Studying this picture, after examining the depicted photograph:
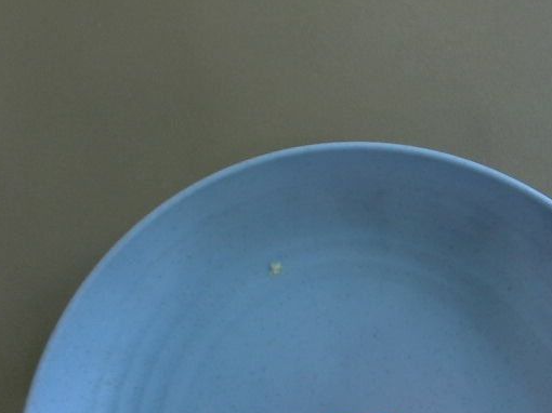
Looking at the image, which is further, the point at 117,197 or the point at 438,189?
the point at 117,197

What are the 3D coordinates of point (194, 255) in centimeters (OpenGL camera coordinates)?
(-3.1, -1.9, -19.3)

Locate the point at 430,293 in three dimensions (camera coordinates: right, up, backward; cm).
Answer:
(5.8, -3.3, -18.7)

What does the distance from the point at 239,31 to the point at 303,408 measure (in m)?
0.157

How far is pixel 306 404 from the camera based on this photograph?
18.8cm

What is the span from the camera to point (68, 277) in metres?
0.214

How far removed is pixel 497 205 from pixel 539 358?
0.058m

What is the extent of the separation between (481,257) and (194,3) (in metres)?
0.161

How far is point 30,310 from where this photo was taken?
0.701ft

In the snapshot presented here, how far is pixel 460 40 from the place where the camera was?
0.204 m

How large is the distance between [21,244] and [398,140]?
165 millimetres

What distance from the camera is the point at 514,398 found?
178mm

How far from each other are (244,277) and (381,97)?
0.092 metres

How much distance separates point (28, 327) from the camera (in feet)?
0.698

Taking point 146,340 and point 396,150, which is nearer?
point 396,150

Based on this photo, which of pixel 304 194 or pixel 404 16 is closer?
pixel 304 194

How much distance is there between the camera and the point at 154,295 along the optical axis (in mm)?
189

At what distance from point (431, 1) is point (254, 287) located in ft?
0.457

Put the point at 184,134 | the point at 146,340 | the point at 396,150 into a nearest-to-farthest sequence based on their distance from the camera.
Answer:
the point at 396,150 < the point at 146,340 < the point at 184,134

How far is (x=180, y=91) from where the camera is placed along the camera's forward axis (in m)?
0.219

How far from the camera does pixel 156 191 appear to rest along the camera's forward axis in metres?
0.213

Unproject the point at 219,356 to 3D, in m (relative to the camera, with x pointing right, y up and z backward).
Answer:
(-0.022, -0.058, -0.195)

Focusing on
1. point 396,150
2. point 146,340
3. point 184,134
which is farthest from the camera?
point 184,134
